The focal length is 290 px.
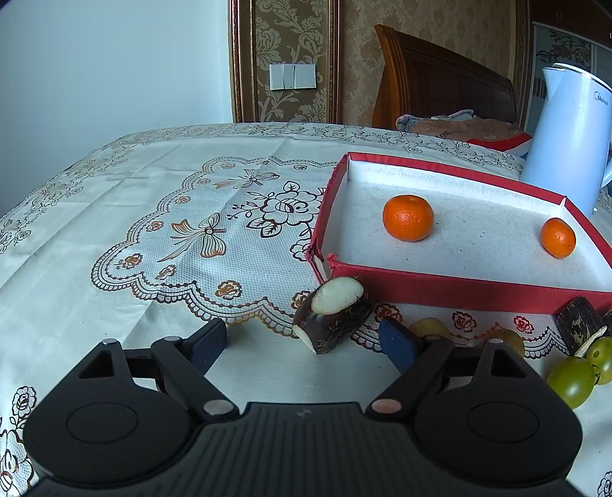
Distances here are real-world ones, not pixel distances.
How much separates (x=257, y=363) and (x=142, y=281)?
0.116 meters

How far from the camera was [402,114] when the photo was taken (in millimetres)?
1039

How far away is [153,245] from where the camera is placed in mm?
230

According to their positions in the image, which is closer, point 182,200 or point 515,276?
point 515,276

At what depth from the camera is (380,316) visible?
0.560ft

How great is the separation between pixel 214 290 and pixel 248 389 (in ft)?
0.260

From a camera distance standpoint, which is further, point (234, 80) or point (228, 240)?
point (234, 80)

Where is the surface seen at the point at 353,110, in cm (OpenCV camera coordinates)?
(21.5, -60.5, 108.4)

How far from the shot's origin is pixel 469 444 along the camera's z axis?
0.042 metres

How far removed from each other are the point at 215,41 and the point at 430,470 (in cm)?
96.1

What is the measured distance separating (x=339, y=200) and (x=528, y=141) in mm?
1827

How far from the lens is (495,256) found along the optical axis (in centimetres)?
21.4

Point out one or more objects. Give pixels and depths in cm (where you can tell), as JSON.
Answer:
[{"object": "white kettle", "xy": [570, 138]}, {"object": "red box", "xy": [451, 293], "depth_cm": 16.1}]

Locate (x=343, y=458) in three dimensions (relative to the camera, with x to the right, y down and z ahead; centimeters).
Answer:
(0.8, 3.9, 4.4)

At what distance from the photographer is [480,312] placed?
0.167 m

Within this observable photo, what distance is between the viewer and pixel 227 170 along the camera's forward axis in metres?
0.364

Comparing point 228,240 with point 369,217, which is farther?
point 369,217

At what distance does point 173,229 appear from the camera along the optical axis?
0.823ft
